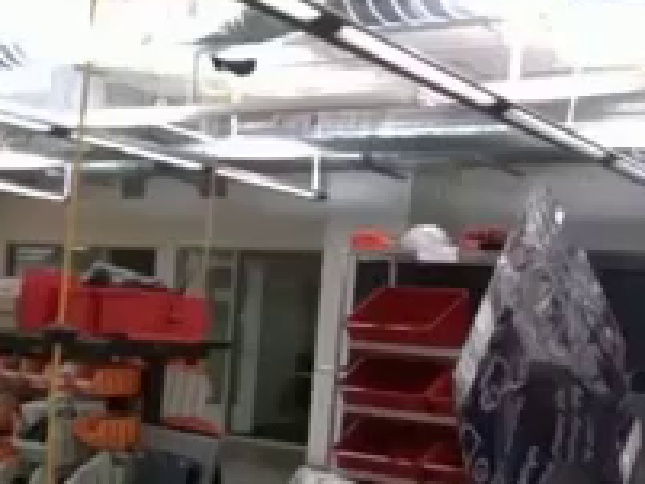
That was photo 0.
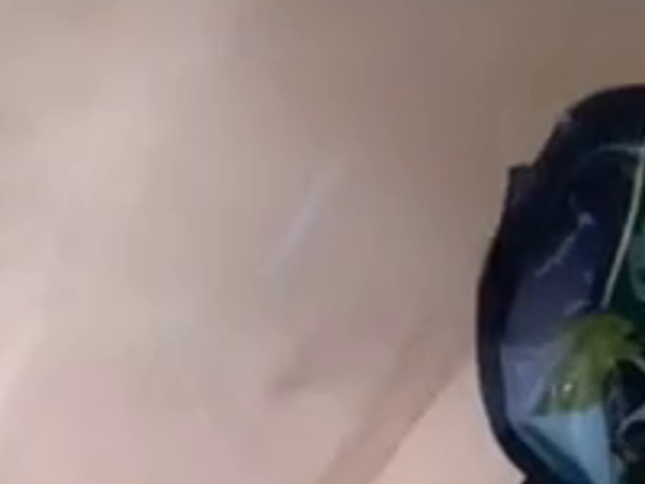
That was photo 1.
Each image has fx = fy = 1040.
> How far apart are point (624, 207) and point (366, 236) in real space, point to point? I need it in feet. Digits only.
0.1
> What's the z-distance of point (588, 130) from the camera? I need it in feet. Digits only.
0.3
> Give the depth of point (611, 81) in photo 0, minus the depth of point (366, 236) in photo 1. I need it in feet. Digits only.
15.9
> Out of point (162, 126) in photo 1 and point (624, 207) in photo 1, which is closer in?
point (624, 207) in photo 1
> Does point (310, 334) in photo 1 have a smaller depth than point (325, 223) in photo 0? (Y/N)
Y
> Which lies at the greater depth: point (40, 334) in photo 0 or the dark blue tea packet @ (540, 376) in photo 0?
point (40, 334) in photo 0
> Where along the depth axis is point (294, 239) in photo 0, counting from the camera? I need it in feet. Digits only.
18.7
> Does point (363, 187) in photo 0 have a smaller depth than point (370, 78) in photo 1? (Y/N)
N
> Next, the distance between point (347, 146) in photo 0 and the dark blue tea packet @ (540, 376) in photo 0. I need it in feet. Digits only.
18.5
